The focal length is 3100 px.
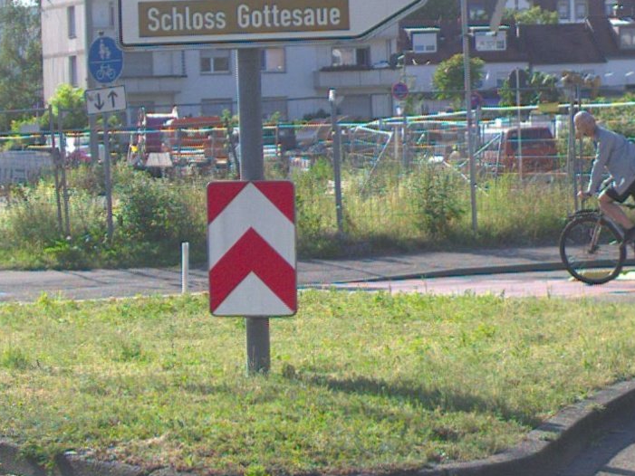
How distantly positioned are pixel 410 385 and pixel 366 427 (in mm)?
1946

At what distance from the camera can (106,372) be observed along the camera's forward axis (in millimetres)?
17003

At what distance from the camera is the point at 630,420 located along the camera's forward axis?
51.5ft

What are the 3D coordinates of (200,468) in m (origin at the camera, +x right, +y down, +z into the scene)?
(-0.50, 0.98, 13.27)

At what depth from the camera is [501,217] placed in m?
38.8

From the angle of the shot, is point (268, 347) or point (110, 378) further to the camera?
point (268, 347)

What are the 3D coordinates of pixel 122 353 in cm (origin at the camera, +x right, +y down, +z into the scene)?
(-121, 71, 1930)

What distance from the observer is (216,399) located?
51.3ft

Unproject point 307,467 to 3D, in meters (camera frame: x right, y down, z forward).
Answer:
(-0.04, 0.95, 12.96)

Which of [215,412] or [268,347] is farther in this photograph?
[268,347]

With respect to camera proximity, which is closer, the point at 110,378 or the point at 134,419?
the point at 134,419

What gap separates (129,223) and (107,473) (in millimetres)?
24681

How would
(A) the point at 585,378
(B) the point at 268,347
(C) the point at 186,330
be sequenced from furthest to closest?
(C) the point at 186,330 → (B) the point at 268,347 → (A) the point at 585,378

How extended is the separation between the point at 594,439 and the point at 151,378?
307 centimetres

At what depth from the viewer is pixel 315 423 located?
1399 centimetres

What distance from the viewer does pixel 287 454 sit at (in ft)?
44.2

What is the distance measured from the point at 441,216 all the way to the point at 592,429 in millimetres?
24172

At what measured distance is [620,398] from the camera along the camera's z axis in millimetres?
15678

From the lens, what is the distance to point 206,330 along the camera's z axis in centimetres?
2121

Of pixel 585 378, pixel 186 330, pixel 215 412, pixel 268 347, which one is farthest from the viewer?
pixel 186 330

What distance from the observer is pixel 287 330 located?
68.8 ft

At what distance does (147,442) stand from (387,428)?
1.12 meters

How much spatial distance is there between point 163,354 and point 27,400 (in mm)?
2981
